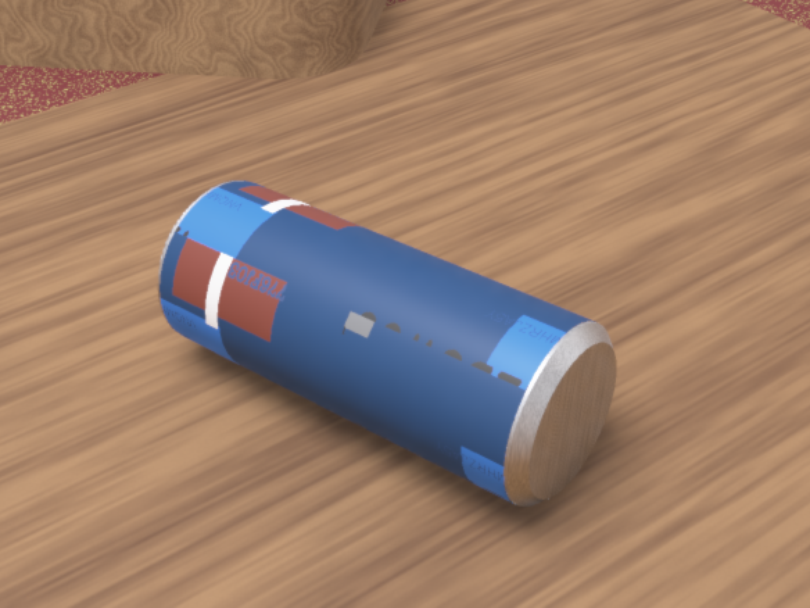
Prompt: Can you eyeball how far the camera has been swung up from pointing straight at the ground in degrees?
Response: ~52°

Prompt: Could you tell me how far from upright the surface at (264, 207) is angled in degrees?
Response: ~85°

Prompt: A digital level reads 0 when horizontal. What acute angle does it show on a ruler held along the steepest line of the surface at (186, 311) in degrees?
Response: ~87°

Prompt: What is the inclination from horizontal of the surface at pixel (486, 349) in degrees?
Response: ~26°

